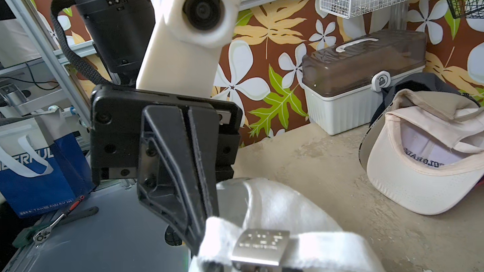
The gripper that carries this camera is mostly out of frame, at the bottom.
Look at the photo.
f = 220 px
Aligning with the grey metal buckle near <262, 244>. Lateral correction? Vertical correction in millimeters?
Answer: 4 millimetres to the right / 16 millimetres up
